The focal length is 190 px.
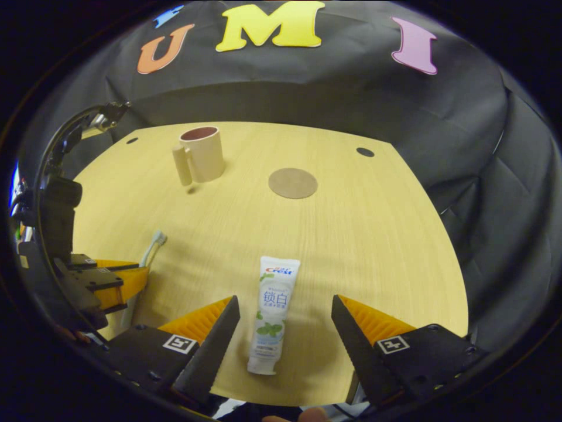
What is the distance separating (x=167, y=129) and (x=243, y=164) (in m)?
0.489

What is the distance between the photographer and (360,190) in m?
0.355

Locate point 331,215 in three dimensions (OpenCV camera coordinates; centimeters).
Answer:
(8.2, 0.9, 30.0)

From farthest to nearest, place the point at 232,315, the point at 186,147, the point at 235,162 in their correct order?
the point at 235,162
the point at 186,147
the point at 232,315

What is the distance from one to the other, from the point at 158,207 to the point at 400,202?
0.475 meters

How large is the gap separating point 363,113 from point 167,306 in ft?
2.335

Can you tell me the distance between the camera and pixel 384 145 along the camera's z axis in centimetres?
55.6

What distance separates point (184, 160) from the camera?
282mm

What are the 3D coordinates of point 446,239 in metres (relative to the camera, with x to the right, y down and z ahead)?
(0.333, 0.063, 0.266)

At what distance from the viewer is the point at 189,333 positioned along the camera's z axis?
0.077 m

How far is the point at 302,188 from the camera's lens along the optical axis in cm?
34.8

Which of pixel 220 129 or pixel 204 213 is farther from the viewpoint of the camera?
pixel 220 129

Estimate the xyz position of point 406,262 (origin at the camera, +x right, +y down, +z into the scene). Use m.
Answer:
(0.193, 0.090, 0.233)

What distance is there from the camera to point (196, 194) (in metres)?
0.327

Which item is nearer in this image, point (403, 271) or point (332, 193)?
point (403, 271)

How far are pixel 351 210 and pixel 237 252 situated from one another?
0.671 ft

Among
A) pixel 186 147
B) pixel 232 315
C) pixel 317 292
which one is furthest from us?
pixel 186 147

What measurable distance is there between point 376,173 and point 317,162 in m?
0.148

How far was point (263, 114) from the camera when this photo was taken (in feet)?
1.905

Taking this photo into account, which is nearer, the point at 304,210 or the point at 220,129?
the point at 304,210

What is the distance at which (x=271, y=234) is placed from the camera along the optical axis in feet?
0.882

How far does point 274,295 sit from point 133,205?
33.8cm

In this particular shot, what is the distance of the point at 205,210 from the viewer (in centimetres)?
30.0
